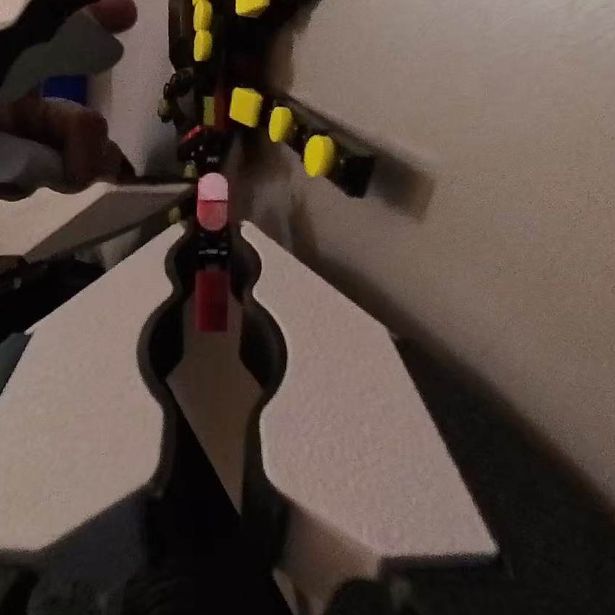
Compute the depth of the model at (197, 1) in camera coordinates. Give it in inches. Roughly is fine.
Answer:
~6 inches
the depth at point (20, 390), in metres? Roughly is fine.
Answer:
~0.08 metres
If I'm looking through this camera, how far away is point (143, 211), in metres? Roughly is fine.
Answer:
~0.17 metres
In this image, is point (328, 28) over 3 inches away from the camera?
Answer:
Yes
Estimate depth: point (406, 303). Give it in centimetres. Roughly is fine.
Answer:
~11 centimetres
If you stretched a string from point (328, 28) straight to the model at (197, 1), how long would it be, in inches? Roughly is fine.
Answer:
~2 inches
